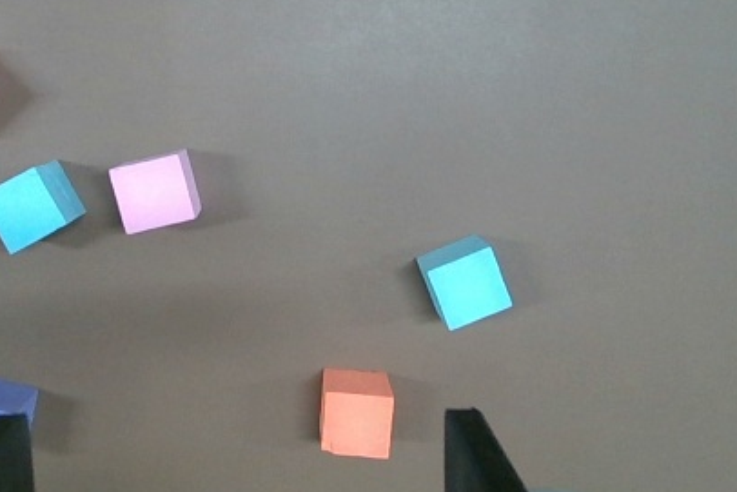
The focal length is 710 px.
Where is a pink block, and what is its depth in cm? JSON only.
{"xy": [155, 189], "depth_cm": 61.3}
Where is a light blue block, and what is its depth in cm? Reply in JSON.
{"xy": [460, 271], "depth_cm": 61.7}
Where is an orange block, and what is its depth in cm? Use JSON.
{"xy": [356, 396], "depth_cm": 63.2}
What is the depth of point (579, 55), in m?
0.656
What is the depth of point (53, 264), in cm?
68.2
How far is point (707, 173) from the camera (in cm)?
66.6
